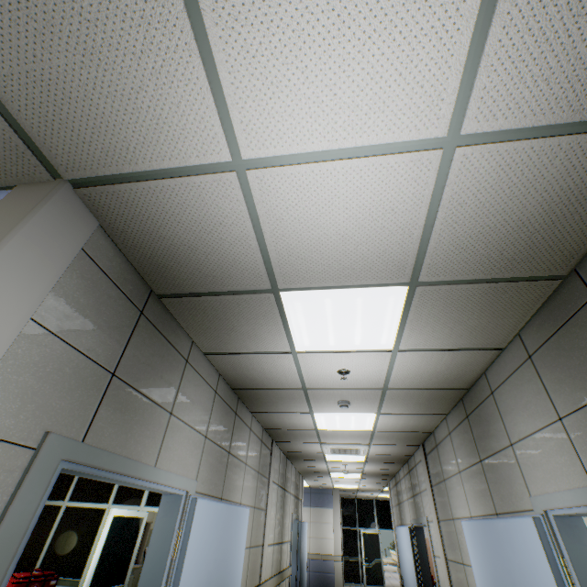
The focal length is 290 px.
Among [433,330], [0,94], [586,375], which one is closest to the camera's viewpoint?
[0,94]

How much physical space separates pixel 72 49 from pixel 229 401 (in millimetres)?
3618

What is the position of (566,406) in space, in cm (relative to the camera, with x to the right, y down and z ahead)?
(190, 79, 205)

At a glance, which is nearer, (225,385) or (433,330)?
(433,330)

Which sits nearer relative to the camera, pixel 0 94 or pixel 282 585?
pixel 0 94

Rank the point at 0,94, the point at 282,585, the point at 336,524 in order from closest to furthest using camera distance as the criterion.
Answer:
the point at 0,94
the point at 282,585
the point at 336,524

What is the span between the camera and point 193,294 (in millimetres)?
2359

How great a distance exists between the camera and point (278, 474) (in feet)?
21.6

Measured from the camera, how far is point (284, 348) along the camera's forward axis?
9.74ft

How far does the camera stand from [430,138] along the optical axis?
134 centimetres

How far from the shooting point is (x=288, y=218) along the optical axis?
67.4 inches

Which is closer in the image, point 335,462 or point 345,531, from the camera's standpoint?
point 335,462

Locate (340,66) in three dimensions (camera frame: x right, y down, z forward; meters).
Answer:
(0.18, -0.88, 1.14)

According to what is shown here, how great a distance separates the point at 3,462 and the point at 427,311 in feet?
8.62

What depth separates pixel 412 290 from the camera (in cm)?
217

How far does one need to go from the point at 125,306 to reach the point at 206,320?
2.38ft

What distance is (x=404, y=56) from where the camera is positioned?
1104 millimetres

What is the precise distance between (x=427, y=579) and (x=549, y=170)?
27.8 feet

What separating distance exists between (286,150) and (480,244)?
4.23 feet

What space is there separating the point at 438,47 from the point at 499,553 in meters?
3.95

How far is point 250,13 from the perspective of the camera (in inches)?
40.7

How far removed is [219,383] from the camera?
3.57 m

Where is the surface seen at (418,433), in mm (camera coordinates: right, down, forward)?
(2194, 2452, 5145)
